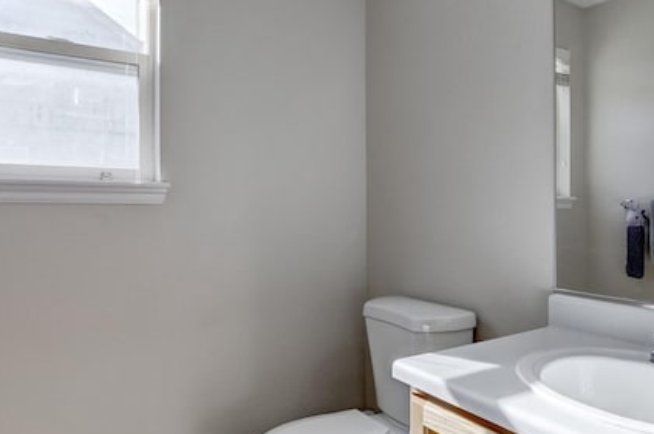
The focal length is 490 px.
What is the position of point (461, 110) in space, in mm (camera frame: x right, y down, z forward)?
(477, -377, 1700)

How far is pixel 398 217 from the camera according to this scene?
6.64ft

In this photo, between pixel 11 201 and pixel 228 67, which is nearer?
pixel 11 201

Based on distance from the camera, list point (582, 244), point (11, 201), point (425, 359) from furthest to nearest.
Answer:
point (11, 201)
point (582, 244)
point (425, 359)

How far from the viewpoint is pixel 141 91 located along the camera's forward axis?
5.94 feet

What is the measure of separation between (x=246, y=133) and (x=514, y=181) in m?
1.03

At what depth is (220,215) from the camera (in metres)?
1.90

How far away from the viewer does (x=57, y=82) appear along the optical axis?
1.70 metres

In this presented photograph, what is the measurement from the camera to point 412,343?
1.60 m

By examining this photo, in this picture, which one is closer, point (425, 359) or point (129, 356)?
point (425, 359)

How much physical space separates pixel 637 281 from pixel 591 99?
512 mm

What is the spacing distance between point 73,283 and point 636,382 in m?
1.63

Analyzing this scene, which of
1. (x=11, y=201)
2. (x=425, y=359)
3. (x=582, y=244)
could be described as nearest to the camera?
(x=425, y=359)

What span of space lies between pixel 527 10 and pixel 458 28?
295 mm

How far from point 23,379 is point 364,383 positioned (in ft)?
4.22

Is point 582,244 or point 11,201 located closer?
point 582,244

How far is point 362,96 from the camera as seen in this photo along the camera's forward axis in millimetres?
2232

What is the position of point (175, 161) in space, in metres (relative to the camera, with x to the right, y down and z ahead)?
(-0.54, -0.20, 1.82)

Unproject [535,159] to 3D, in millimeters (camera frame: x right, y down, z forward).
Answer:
(634, -174, 1439)

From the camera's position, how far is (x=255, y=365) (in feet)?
6.46

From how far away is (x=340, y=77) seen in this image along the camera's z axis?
2174 mm

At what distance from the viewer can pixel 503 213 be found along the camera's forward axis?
60.9 inches

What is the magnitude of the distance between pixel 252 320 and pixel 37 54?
1160mm
